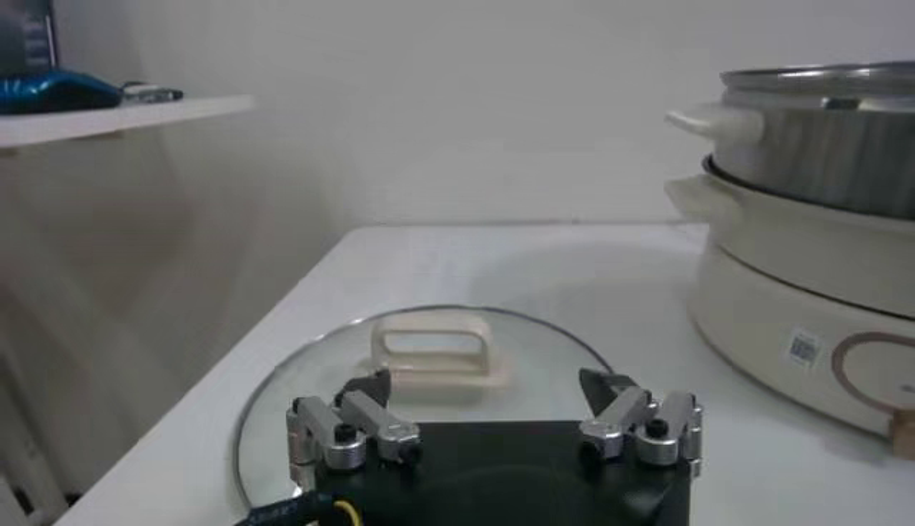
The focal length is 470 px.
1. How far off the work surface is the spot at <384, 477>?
5.6 inches
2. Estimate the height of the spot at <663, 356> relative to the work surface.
0.0 inches
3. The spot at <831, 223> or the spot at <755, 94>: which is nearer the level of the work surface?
The spot at <831, 223>
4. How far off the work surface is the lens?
9.3 inches
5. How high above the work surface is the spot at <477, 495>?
5.7 inches
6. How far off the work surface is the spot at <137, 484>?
0.0 inches
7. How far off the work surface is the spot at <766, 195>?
5.9 inches
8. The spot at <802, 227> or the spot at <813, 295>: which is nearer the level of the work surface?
The spot at <813, 295>
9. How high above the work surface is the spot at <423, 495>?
5.7 inches
